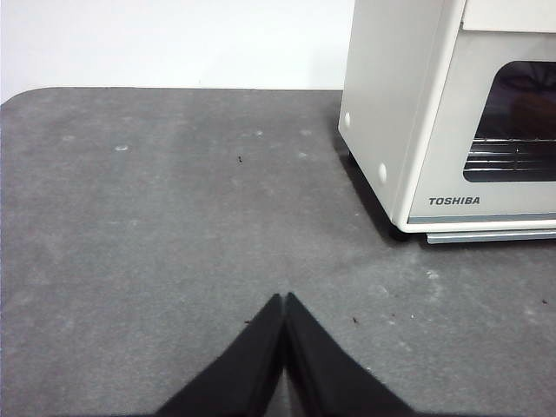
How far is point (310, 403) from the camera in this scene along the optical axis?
7.1 centimetres

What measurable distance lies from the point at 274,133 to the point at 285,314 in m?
0.467

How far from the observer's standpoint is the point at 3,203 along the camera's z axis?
0.374m

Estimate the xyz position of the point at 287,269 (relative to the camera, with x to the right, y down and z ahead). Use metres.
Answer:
(0.002, 0.048, 0.314)

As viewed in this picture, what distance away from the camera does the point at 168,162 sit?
460 mm

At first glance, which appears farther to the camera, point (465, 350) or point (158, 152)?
point (158, 152)

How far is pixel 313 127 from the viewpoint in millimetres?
579

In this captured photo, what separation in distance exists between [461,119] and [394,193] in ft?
0.246

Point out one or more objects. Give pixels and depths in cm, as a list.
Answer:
- oven (417, 130): 27.8 cm

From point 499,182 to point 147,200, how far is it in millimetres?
313

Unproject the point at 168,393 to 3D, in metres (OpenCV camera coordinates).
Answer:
(-0.065, 0.104, 0.222)

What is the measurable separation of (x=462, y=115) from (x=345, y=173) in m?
0.199

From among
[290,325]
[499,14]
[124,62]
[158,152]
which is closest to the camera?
[290,325]

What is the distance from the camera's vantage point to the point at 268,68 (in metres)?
0.701

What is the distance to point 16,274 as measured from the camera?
0.296m

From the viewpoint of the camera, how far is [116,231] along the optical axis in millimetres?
345

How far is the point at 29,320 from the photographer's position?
0.261 meters

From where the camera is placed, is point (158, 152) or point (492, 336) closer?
point (492, 336)
